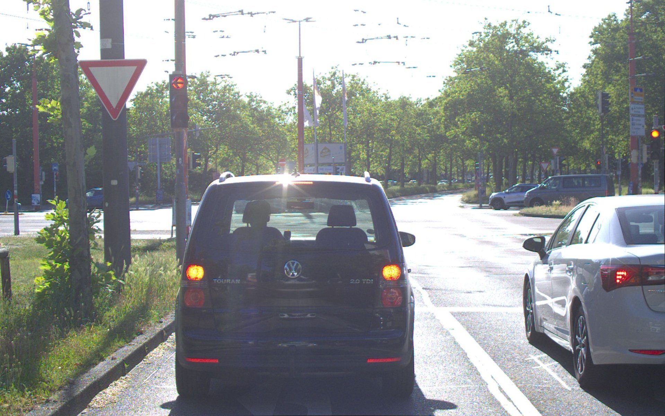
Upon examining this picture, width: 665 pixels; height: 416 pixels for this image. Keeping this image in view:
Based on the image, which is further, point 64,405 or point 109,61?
point 109,61

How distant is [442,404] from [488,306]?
7.17 m

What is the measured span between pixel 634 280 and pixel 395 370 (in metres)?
1.81

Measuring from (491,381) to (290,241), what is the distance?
201 centimetres

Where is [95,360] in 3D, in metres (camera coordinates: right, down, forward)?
(-1.90, 1.26, 9.61)

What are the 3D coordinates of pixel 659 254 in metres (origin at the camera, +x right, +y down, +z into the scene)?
(2.34, 0.36, 8.43)

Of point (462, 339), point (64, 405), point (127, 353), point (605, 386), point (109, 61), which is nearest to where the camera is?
point (64, 405)

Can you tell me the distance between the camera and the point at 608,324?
337 inches

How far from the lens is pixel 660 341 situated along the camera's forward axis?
27.5 feet

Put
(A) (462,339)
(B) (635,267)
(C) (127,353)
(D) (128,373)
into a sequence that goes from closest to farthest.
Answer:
(B) (635,267), (D) (128,373), (C) (127,353), (A) (462,339)

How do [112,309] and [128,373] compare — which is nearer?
[128,373]

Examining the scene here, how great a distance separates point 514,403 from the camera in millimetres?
8488

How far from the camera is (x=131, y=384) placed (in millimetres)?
9270

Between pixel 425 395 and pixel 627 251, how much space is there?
1805 mm

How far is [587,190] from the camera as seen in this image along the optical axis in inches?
2477

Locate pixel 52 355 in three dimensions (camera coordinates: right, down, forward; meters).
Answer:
(-2.15, 1.16, 9.17)

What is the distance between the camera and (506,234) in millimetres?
39686

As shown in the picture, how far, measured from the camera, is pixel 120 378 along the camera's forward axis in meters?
9.11

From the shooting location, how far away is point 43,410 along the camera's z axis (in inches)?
296

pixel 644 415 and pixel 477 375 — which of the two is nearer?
pixel 644 415

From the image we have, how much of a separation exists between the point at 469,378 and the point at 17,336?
3.78 metres

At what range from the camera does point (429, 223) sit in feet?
153

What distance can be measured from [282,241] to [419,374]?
1.60 metres
